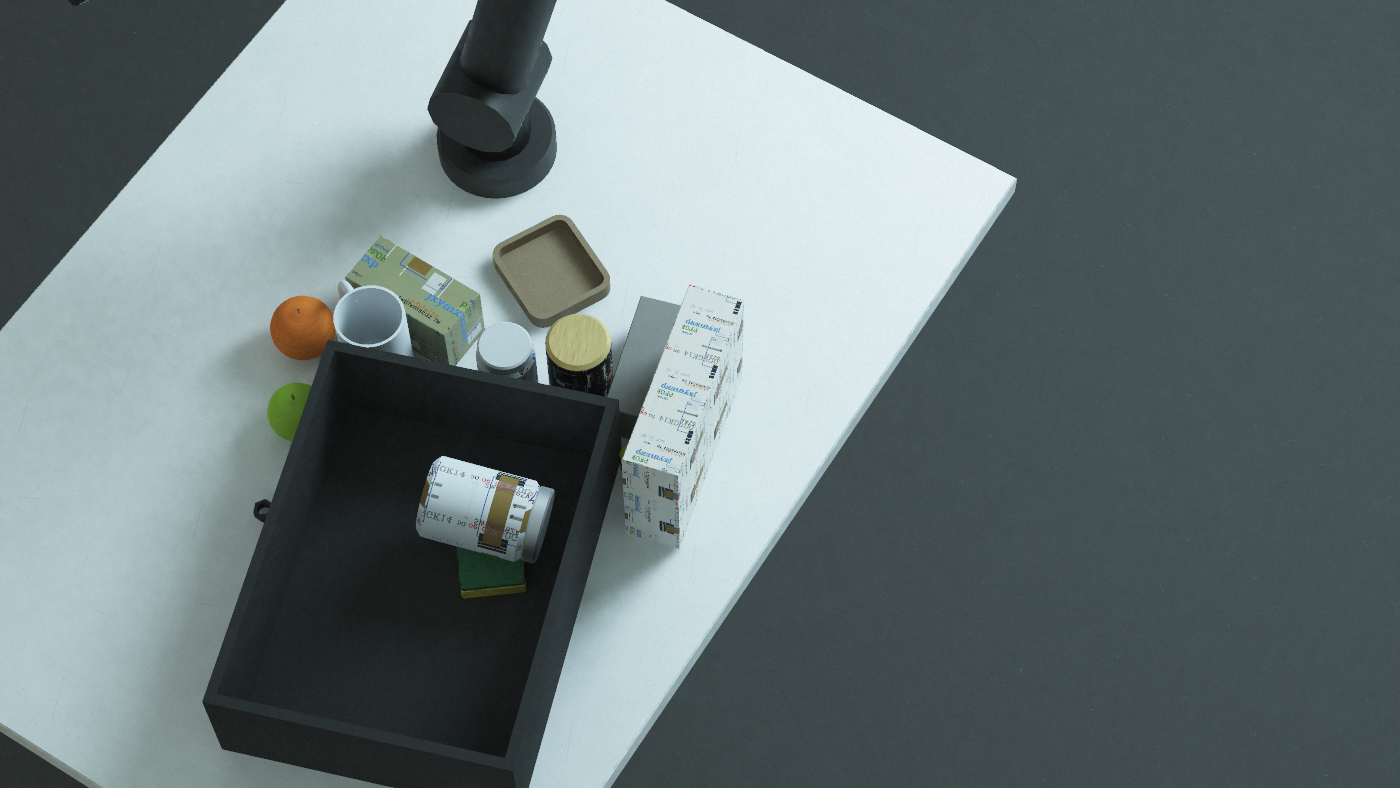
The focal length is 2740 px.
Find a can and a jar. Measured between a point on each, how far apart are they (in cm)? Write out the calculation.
Can: at (580, 354), depth ≈ 273.2 cm
Jar: at (484, 510), depth ≈ 266.4 cm
Offset across the image ≈ 17.7 cm
Depth offset = 273.2 - 266.4 = 6.8 cm
Distance = √(offset across the image² + depth offset²) = √(17.7² + 6.8²) = 19.0 cm
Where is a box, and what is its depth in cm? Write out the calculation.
Pixel: (425, 300)
Edges: (364, 255), (473, 343)
Span in the image = √((473 - 364)² + (343 - 255)²) = 140 px
Real span ≈ 14.5 cm
Distance from the camera = focal length × real span / span in the image = 2740 × 14.5 / 140 = 283.8 cm
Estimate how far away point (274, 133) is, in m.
3.007
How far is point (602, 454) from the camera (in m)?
2.680
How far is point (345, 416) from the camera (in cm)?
283.4
